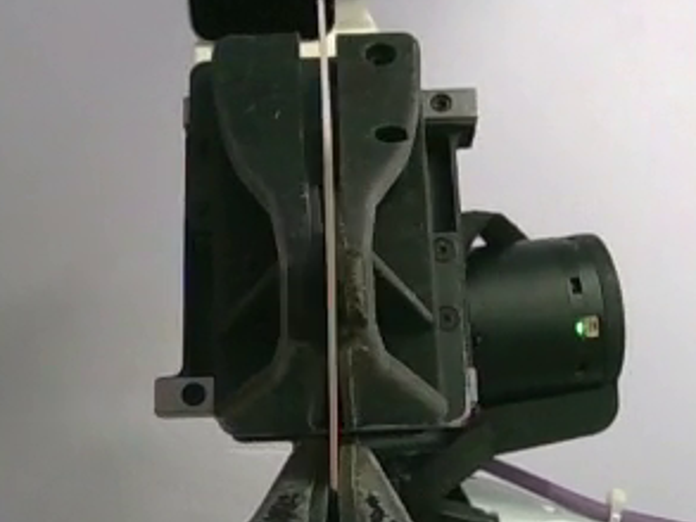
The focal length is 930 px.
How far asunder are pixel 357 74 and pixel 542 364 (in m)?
0.125

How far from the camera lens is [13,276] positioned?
2.276 feet

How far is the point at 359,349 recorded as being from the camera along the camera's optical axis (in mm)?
161

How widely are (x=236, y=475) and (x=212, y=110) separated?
47.4 centimetres

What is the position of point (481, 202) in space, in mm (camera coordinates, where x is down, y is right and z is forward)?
(-41, 96, 680)

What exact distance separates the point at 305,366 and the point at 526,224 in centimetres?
53.1

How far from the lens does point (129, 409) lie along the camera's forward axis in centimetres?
68.3

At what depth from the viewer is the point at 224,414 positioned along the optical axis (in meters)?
0.211

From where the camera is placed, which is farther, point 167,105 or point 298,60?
point 167,105

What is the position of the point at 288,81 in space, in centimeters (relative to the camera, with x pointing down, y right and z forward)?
(-4.3, -1.5, 23.2)

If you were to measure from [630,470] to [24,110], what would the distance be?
20.41 inches

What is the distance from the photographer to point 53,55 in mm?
703

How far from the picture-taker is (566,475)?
0.666 meters

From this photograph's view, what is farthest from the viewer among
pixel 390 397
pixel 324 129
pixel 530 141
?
pixel 530 141

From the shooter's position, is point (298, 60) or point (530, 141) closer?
point (298, 60)

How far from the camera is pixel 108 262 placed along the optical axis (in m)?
0.691

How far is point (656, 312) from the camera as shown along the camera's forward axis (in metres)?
0.668

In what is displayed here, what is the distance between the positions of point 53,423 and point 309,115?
527 millimetres

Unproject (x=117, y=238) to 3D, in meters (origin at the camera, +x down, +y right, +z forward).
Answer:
(-0.016, -0.170, 0.691)

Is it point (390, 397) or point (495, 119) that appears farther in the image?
point (495, 119)

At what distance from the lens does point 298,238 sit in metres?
0.168

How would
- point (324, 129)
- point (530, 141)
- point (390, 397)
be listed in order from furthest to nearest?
point (530, 141), point (324, 129), point (390, 397)
